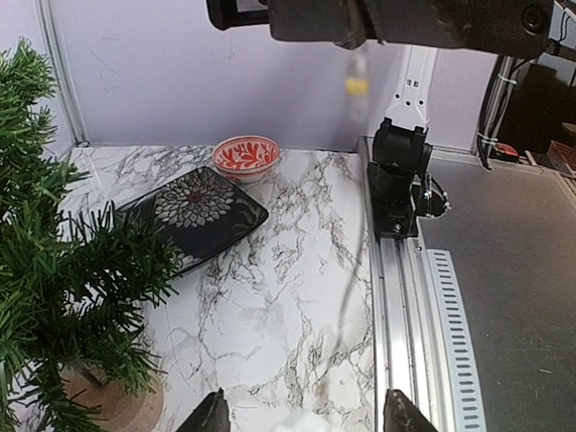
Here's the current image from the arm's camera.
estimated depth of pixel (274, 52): 63.7 cm.
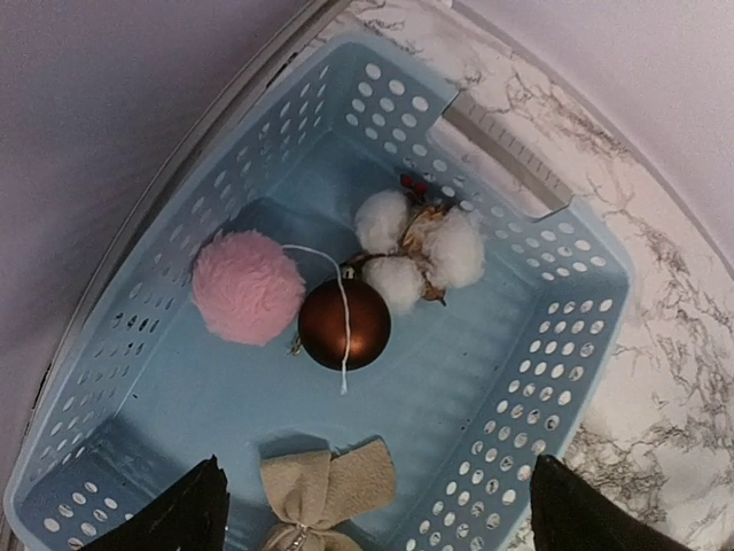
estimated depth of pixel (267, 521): 20.0 cm.
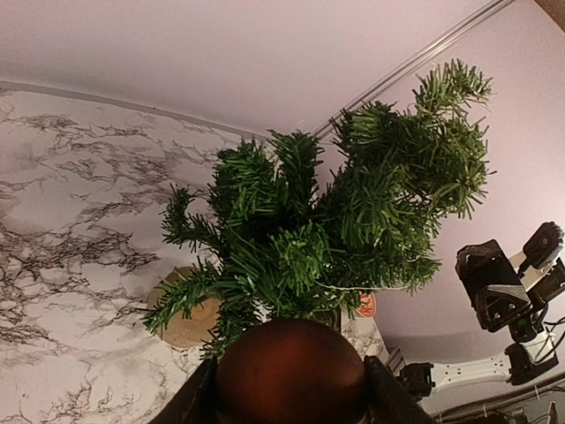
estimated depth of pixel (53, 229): 31.2 cm.
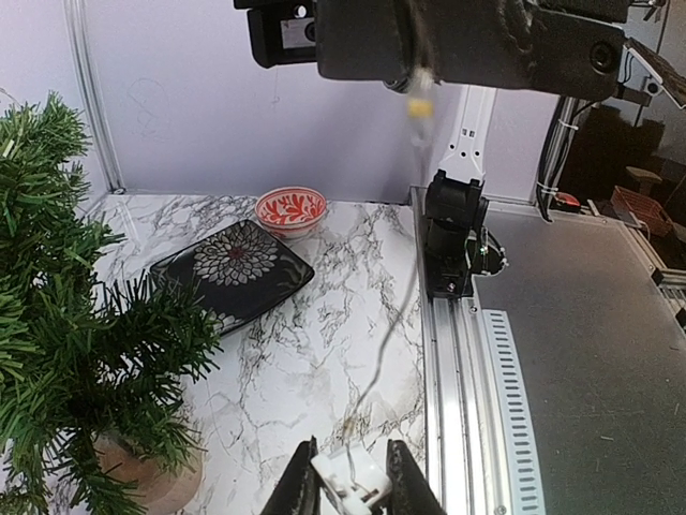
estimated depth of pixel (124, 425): 17.6 cm.
